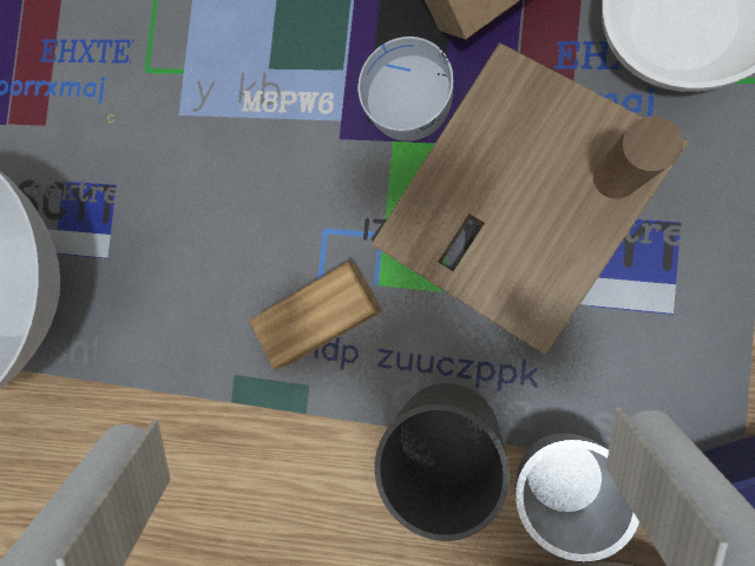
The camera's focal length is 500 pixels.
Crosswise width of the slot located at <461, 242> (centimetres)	0.9
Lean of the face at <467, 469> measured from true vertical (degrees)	90
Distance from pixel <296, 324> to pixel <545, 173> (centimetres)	14.8
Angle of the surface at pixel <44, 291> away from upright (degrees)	19
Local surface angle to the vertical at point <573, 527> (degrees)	11
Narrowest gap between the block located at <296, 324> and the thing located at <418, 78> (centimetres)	7.3
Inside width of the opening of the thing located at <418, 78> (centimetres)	4.8
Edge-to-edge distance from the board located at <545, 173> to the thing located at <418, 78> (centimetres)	0.5
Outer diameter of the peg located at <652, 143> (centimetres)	2.2
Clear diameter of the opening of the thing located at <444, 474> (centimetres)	5.1
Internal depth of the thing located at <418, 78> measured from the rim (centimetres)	1.6
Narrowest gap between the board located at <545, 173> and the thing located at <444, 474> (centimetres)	3.7
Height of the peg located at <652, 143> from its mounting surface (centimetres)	5.0
